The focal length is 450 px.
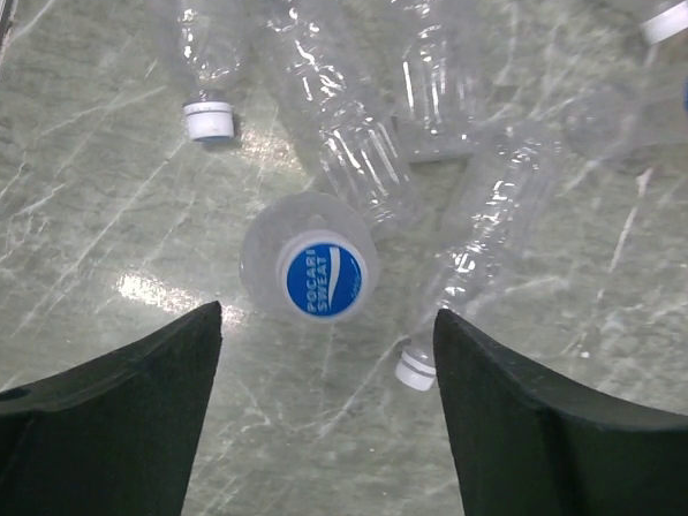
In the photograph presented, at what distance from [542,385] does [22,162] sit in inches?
14.60

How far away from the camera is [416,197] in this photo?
33.9 centimetres

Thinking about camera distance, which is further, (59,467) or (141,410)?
(141,410)

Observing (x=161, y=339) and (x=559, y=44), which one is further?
(x=559, y=44)

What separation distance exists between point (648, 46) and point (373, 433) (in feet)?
1.306

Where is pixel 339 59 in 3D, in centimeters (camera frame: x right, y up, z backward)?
(-0.3, 13.4, -30.3)

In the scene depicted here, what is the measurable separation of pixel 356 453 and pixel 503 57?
13.73 inches

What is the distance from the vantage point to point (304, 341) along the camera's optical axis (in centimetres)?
36.6

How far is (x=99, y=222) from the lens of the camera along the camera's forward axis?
33.4 centimetres

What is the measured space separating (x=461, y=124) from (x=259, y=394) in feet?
0.874

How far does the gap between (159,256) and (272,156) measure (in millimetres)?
115

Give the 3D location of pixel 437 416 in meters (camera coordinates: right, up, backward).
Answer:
(0.081, -0.138, -0.390)

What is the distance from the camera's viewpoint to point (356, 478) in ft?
1.272

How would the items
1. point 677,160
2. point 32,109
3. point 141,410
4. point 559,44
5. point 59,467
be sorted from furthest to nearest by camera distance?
point 677,160 → point 559,44 → point 32,109 → point 141,410 → point 59,467

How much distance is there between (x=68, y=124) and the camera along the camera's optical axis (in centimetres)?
32.3

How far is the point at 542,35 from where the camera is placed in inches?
14.14

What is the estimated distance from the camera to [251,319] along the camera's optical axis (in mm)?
358

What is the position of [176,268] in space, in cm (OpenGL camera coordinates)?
(-12.8, -0.9, -34.5)

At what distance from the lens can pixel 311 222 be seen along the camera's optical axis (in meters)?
0.157

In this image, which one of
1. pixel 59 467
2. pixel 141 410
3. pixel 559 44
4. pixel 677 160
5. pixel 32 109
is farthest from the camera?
pixel 677 160

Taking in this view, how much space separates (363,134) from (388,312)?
147 mm

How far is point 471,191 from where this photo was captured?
340 mm
